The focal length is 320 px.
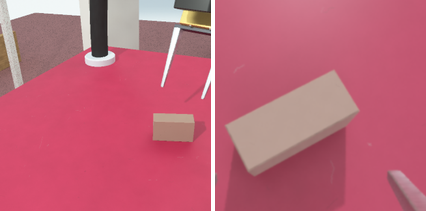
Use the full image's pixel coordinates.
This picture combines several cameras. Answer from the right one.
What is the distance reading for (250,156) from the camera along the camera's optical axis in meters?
0.162

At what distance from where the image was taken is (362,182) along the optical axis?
20.4cm

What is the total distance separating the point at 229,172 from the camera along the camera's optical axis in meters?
0.196

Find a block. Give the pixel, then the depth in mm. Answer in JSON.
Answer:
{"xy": [292, 122], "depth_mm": 169}

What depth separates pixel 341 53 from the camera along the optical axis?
22.7 cm

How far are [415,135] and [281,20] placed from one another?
123 millimetres

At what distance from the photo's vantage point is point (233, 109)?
0.681 ft

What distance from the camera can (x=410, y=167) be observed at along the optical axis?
21.1 centimetres

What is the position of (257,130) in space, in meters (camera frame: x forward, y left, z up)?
(0.166, 0.033, -0.013)

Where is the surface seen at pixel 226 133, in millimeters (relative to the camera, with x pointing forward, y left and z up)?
(203, 61, -18)

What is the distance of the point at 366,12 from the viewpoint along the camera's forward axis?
23.9 centimetres

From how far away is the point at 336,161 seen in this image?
206 millimetres
